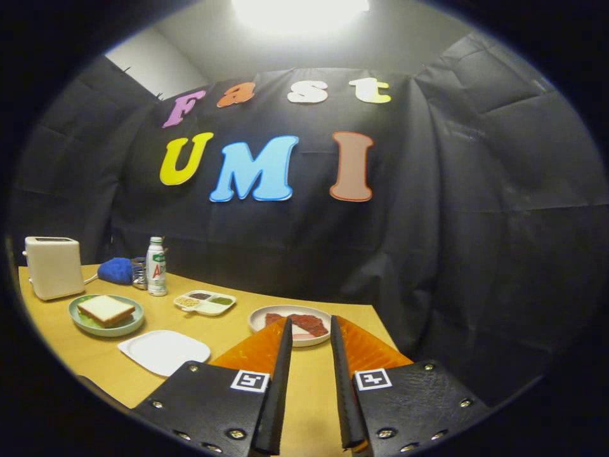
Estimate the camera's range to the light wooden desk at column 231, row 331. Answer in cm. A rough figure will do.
40cm.

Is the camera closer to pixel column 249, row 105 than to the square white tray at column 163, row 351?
No.

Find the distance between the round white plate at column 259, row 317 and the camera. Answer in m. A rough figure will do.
0.47m.

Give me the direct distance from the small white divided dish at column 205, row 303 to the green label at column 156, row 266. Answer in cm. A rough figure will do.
20cm.

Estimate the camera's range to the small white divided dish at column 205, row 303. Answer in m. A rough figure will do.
0.51m.

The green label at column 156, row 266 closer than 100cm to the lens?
Yes.

